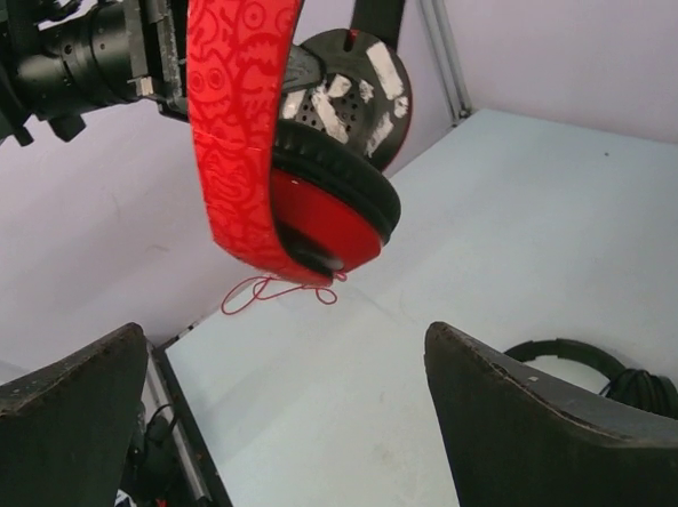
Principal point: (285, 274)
**Question:** Give the red headset's coordinates in the camera frame, in m, with axes x forward, y left, z up.
**Answer:** (0.184, -0.005, 0.028)

**Question:** If the gripper had to move its fingertip point to the black headphones, what x, y, z displacement in m along the camera axes (x forward, y left, z up) would that be?
**Answer:** (0.225, -0.273, -0.070)

